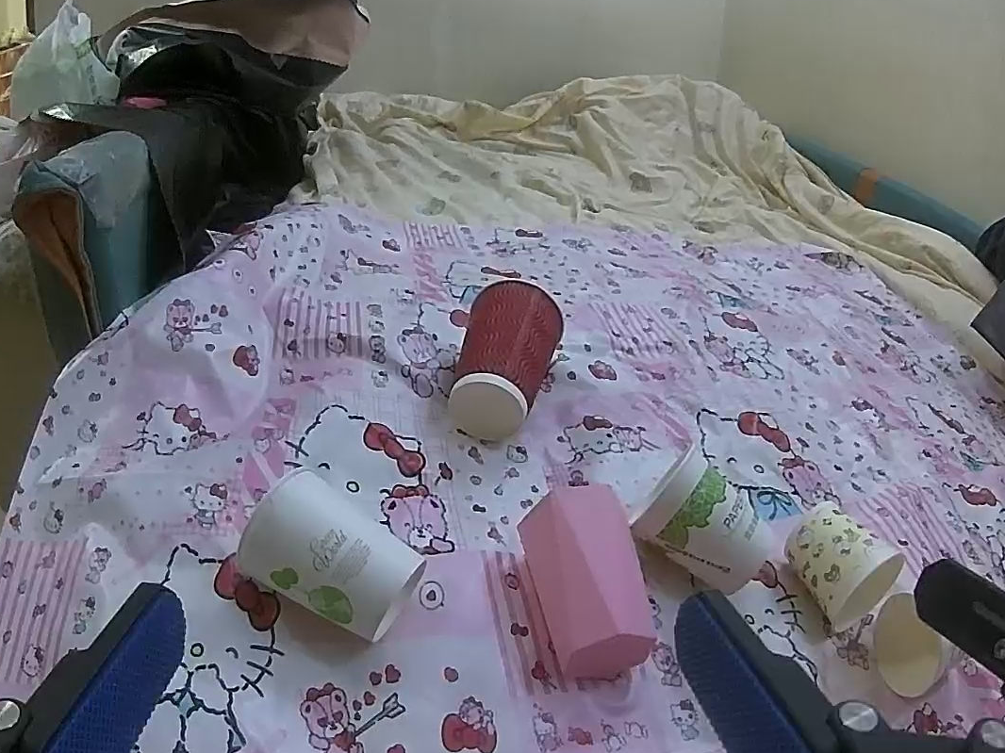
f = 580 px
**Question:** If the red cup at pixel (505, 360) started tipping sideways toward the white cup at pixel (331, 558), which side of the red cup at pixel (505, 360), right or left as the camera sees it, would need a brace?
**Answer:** left

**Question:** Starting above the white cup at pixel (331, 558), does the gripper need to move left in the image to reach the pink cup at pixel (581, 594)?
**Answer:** no

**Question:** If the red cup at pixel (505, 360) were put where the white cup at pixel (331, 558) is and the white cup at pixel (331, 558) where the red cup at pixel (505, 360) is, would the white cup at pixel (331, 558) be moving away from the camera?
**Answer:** yes

